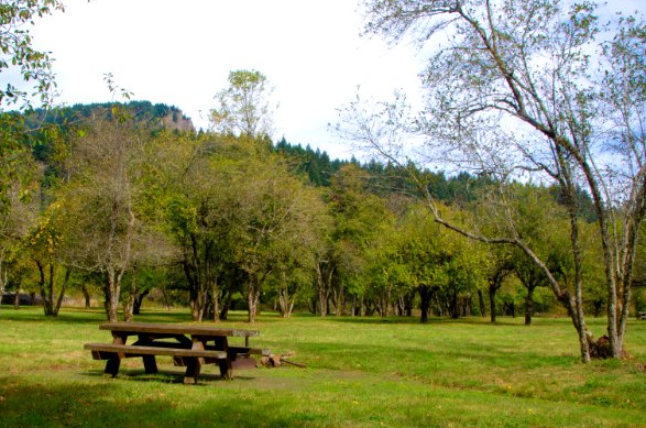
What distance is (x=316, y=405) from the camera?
955cm

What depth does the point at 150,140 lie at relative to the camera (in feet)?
117

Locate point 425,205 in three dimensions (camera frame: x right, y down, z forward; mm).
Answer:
(3332, -252, 19939)

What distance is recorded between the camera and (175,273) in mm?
46331

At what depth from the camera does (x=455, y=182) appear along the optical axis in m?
19.2

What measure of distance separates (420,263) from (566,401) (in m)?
35.4

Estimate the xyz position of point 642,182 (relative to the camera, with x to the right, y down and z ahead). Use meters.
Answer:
(8.67, -0.81, 17.17)

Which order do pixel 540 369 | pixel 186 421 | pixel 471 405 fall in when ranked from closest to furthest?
pixel 186 421 < pixel 471 405 < pixel 540 369

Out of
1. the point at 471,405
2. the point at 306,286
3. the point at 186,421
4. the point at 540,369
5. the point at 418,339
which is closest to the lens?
the point at 186,421

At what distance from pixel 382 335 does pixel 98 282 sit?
992 inches

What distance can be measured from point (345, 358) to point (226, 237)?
22331mm

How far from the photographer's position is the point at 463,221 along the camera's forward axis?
20.7 m

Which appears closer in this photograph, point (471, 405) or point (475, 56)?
point (471, 405)

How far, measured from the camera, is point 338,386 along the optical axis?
1193 centimetres

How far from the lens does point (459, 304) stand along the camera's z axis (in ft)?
244

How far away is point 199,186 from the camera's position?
36.8 meters

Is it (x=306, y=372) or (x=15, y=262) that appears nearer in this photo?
(x=306, y=372)

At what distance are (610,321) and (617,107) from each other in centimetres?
598

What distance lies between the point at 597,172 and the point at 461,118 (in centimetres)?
413

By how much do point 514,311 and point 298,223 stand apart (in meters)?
48.6

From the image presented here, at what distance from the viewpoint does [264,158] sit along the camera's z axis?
42.1m

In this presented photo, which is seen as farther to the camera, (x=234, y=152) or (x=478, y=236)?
(x=234, y=152)

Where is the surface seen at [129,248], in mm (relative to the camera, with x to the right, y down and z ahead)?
(-10590, 1849, 31156)
